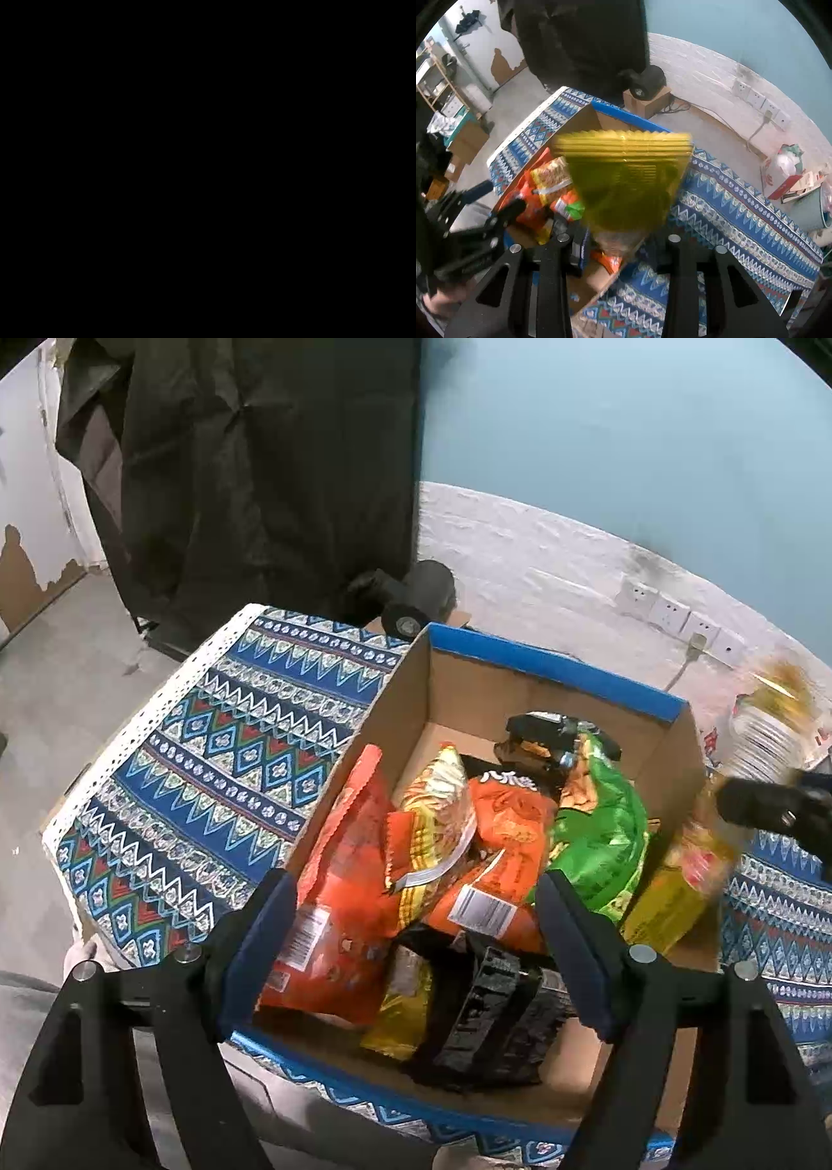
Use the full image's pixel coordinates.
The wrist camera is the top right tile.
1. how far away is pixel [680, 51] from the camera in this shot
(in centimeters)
Looks like 59.5 centimeters.
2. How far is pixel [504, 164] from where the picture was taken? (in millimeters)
It's roughly 393 millimeters from the lens.
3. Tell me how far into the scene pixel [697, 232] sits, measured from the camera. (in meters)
0.249 meters.
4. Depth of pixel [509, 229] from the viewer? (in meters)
Depth: 0.226 meters.
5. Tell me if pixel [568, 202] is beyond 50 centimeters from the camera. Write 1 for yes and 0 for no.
0
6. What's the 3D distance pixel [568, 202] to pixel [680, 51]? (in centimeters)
They're about 82.6 centimeters apart.
